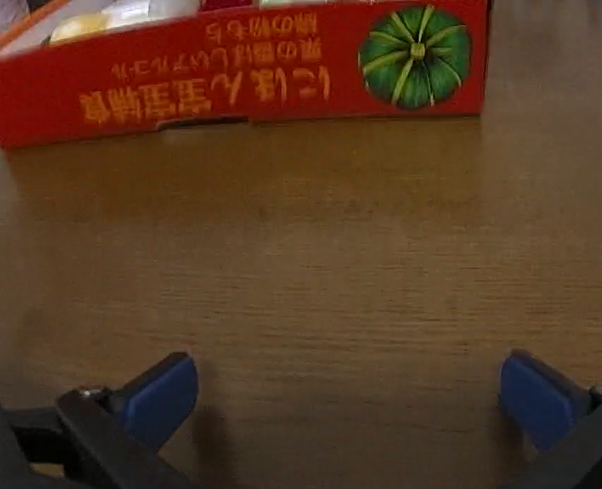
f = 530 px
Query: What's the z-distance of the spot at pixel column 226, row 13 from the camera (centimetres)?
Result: 24.8 cm
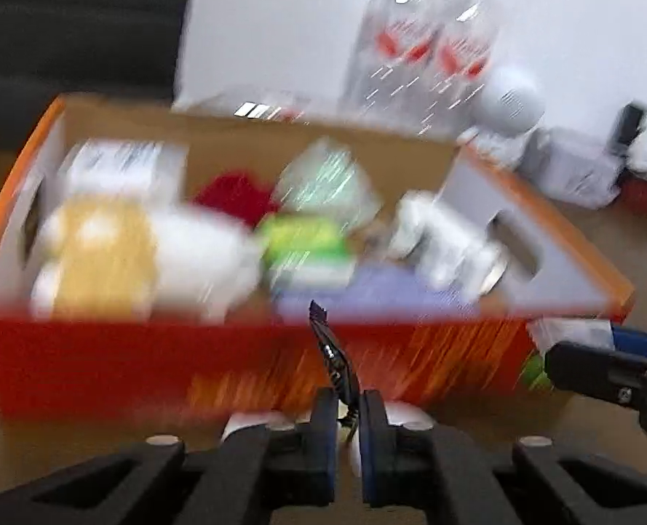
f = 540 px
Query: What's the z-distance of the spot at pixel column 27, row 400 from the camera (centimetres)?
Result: 19.8 cm
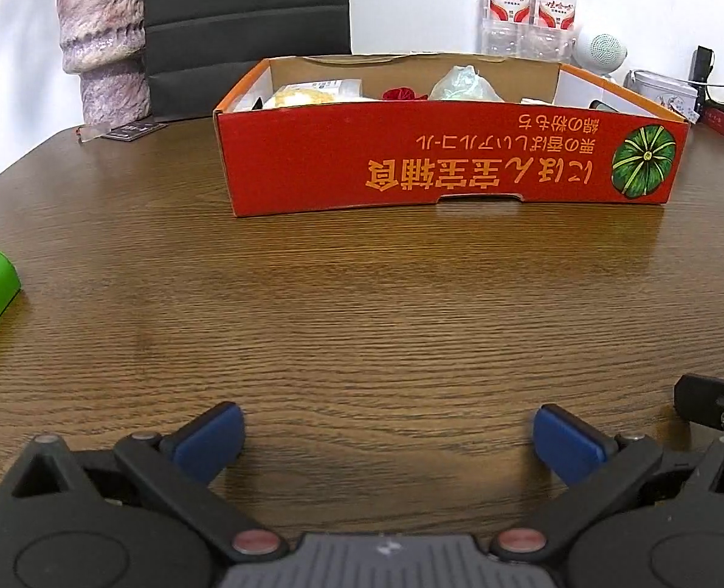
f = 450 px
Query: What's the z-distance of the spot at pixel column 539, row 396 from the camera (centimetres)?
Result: 16.4 cm
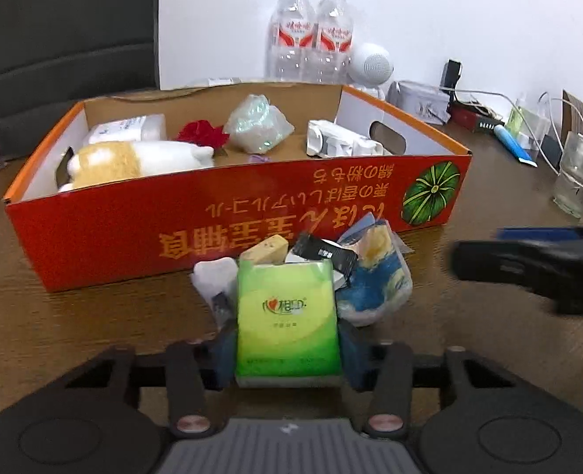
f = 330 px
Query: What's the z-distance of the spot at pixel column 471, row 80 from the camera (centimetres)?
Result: 63.3 cm
